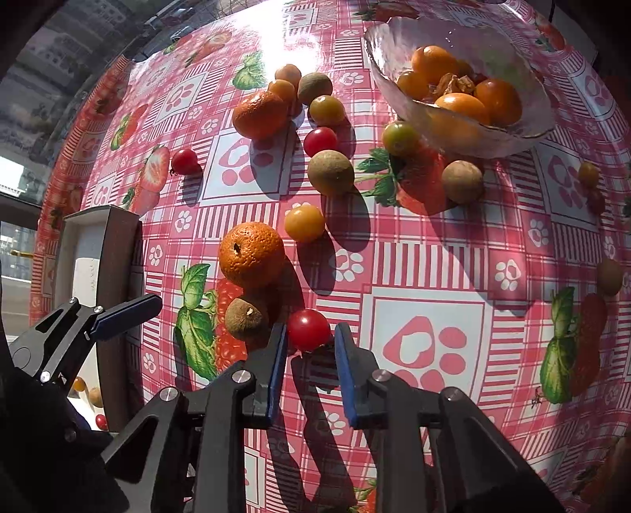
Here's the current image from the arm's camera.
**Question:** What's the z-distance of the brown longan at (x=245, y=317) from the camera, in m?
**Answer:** 0.124 m.

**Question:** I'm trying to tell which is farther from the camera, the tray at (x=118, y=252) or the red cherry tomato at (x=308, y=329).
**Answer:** The tray.

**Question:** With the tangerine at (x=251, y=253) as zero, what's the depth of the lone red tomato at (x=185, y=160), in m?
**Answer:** 0.044 m.

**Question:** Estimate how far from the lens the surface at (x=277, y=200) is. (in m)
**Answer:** 0.149 m.

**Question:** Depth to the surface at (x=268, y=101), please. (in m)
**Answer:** 0.129 m.

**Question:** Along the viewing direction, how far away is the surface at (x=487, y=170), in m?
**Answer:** 0.114 m.

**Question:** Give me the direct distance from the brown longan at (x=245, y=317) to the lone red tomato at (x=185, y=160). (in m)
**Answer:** 0.134 m.

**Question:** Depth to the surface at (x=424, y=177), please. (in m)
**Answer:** 0.125 m.

